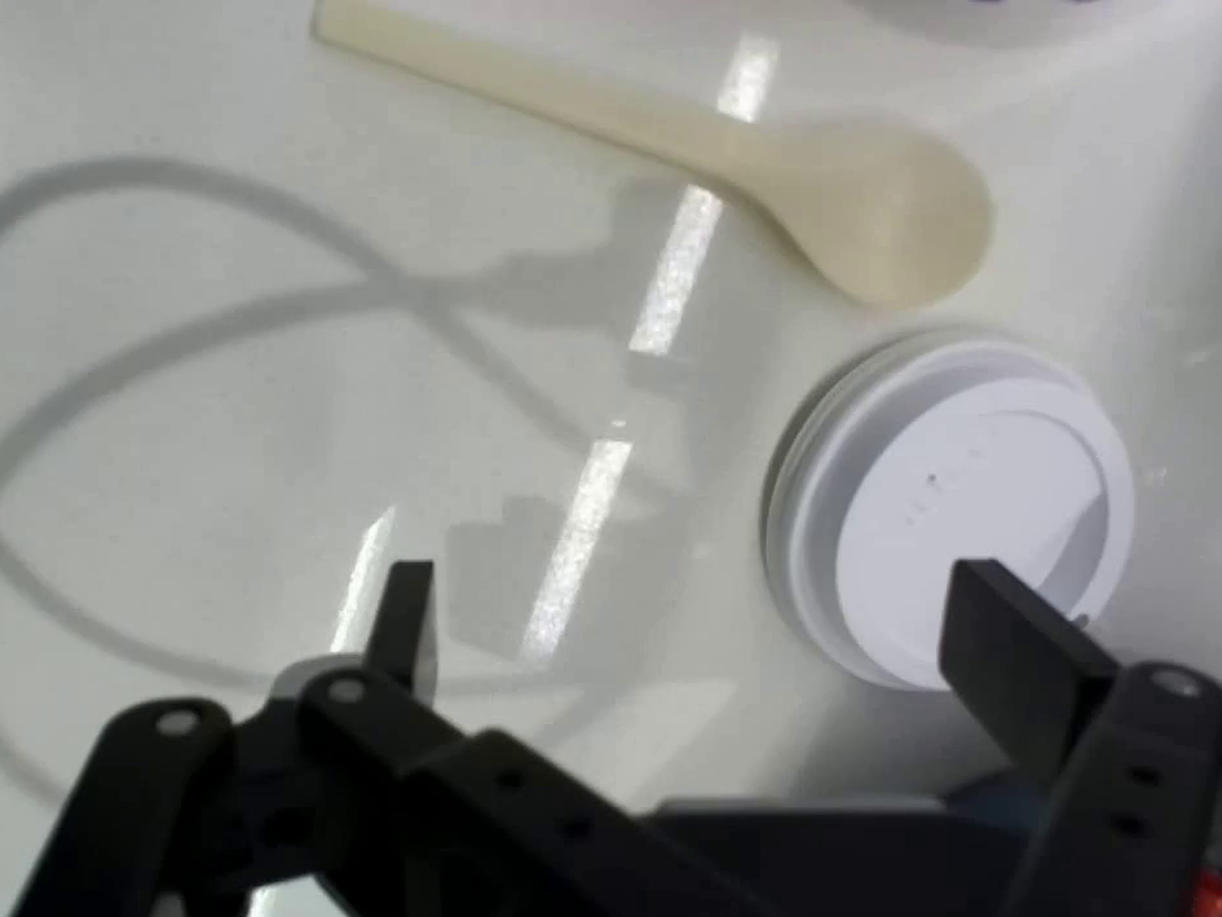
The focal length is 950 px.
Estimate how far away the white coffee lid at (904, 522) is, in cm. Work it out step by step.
Physical span ~ 9.4 cm
Edges: (772, 584), (1112, 427)
Apparent span = sqrt((1112 - 772)**2 + (584 - 427)**2) = 374 px
Distance from the camera = focal length * physical span / apparent span = 950 * 9.4 / 374 = 23.9 cm
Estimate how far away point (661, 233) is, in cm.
20.4
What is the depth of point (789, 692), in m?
0.247
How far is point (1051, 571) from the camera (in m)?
0.248
